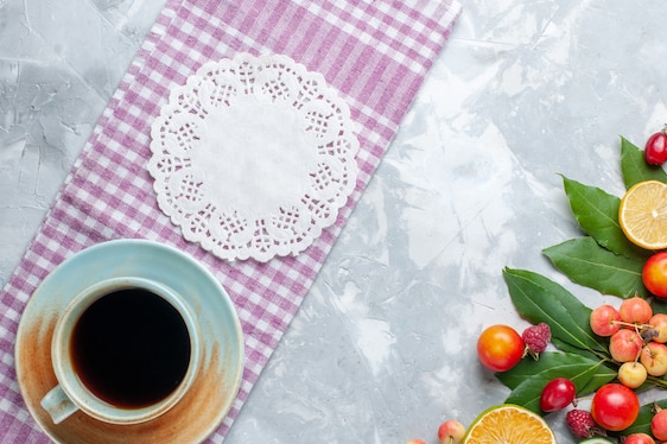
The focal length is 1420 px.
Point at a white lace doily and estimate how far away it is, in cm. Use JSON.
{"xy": [254, 157], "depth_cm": 96.2}
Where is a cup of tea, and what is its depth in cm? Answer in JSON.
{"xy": [122, 353], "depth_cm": 89.5}
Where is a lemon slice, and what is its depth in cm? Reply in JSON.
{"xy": [653, 215], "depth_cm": 98.2}
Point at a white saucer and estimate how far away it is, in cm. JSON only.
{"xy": [198, 397], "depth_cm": 91.6}
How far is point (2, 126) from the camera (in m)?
0.974
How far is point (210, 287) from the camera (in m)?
0.912
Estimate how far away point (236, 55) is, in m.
0.972
